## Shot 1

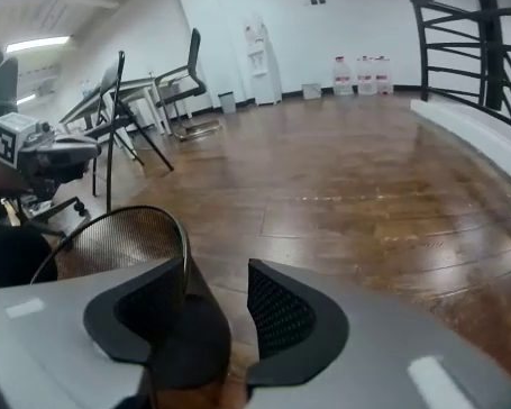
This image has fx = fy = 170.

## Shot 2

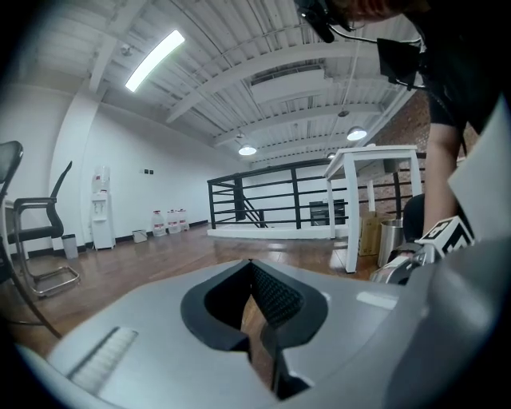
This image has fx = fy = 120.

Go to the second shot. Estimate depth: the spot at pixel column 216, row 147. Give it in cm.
414 cm

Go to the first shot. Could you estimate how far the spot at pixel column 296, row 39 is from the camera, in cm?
167 cm

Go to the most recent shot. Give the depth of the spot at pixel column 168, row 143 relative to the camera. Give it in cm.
241 cm

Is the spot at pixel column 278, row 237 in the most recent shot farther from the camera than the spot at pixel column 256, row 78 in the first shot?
no

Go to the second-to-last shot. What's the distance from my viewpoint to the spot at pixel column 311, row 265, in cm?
39 cm

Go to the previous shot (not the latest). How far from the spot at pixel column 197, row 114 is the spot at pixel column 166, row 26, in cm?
161 cm

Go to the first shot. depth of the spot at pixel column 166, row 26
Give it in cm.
151 cm

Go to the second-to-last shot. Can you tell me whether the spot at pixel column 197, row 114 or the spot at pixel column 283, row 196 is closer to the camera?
the spot at pixel column 283, row 196

